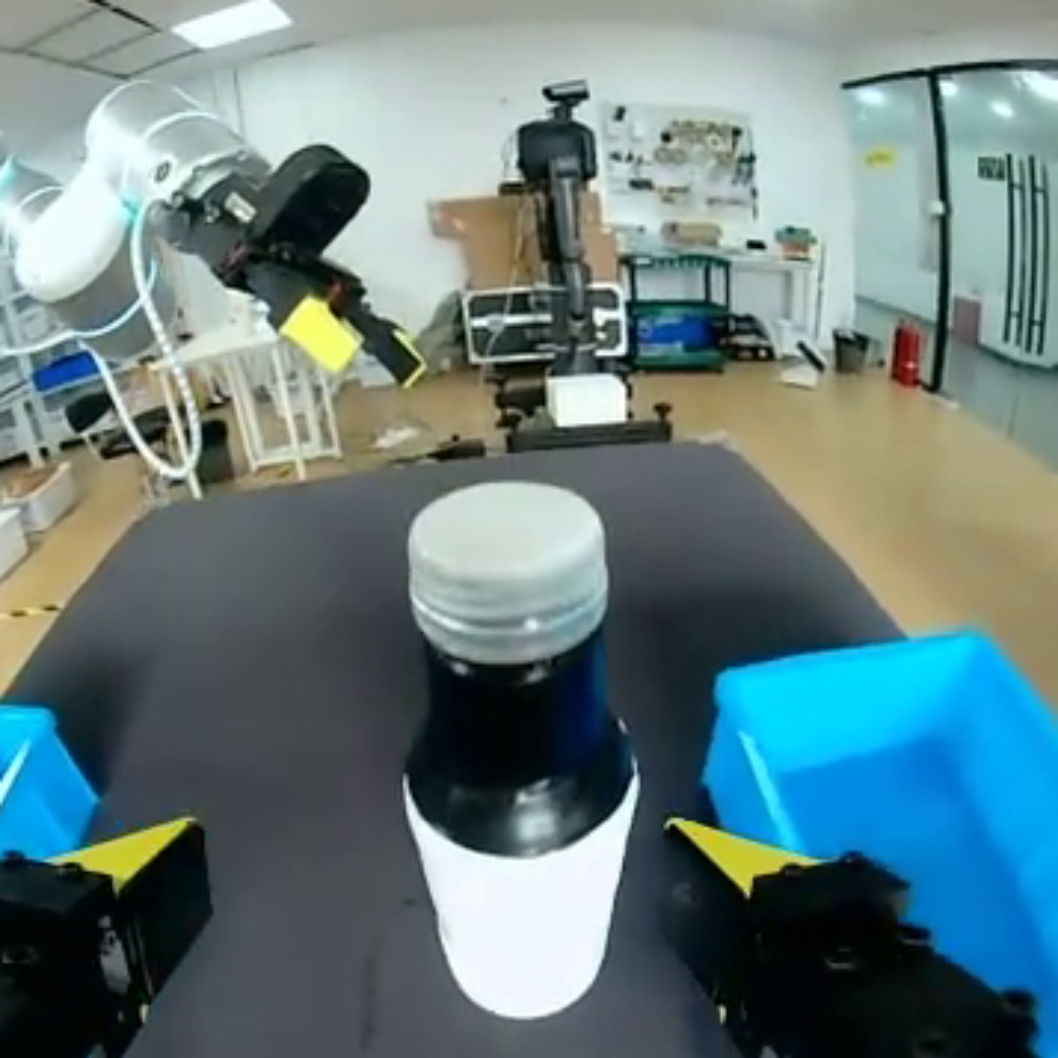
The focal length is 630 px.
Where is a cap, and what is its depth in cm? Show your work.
Pixel: (505, 555)
Opposite edges: (410, 573), (606, 573)
Span in the image = 606 - 410 = 196 px
Real span ≈ 3.7 cm
Distance from the camera = focal length · real span / span in the image = 630 · 3.7 / 196 = 11.9 cm
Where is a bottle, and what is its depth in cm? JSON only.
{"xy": [526, 780], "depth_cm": 13.5}
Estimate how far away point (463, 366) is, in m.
3.890
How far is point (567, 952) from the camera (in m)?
0.178
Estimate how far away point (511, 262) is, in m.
3.465
